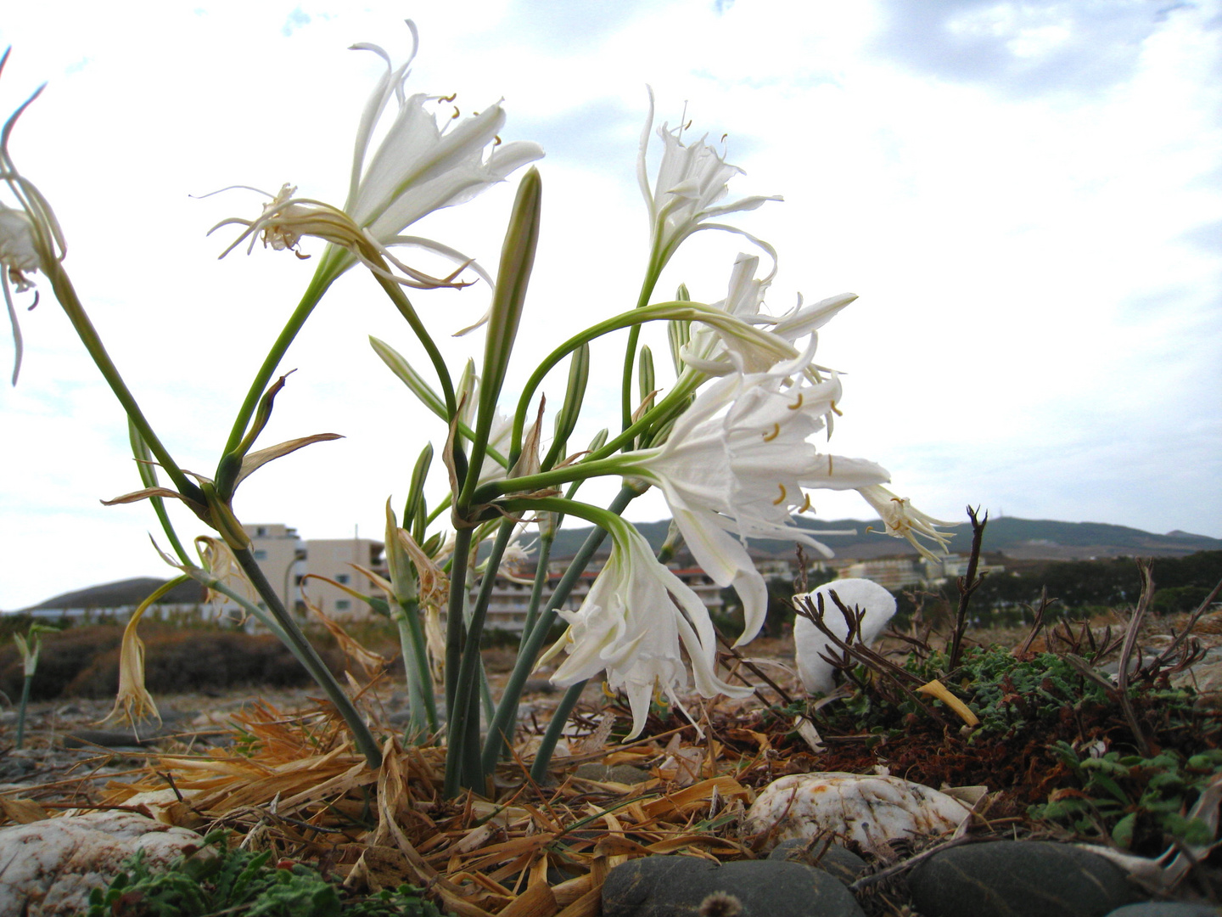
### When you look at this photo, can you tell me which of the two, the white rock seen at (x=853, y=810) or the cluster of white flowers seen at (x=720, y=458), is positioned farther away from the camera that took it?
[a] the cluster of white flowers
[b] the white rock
b

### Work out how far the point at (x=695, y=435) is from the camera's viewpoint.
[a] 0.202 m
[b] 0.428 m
b

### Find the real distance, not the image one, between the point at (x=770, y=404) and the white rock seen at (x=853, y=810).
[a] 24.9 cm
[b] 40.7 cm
a

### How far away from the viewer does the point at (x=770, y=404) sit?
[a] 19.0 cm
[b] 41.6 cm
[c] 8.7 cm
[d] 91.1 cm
b

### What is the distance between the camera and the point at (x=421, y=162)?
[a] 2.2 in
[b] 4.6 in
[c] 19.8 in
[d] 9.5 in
c

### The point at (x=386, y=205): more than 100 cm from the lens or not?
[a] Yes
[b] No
b

